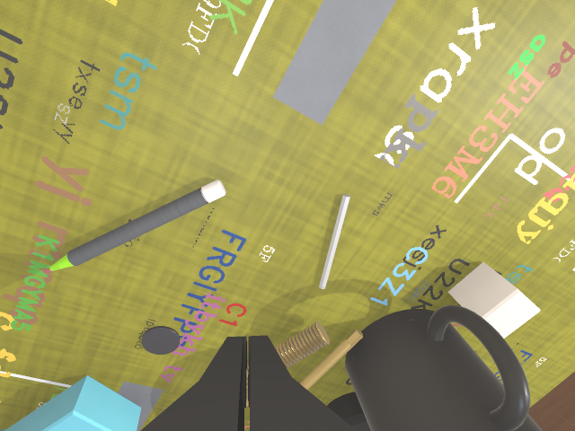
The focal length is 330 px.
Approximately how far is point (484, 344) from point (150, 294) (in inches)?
7.27

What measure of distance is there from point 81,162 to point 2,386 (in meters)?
0.171

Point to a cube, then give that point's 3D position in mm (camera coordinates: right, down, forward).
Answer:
(494,299), at (127, 52, 211)

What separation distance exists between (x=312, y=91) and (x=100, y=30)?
0.311 ft

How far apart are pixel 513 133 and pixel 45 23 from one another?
0.766ft

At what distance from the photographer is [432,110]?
175 millimetres

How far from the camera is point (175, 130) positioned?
153 mm

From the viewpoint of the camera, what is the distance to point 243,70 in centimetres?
14.8

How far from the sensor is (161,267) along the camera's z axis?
0.185 m

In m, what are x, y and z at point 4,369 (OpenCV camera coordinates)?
(-0.180, 0.098, 0.197)

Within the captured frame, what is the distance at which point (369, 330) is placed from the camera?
0.236 meters

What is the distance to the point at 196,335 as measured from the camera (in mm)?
214

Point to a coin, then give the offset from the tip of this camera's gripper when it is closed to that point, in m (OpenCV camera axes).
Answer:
[160, 340], offset (-0.067, 0.033, 0.082)

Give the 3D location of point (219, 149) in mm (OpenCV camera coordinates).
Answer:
(-34, -33, 162)

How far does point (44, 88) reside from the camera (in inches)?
5.30

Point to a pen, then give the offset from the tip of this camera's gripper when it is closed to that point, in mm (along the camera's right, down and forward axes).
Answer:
[141, 225], offset (-59, -43, 37)

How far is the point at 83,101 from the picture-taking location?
14.0 cm

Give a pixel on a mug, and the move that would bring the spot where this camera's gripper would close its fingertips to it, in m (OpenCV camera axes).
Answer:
(437, 374), offset (0.101, 0.043, 0.068)
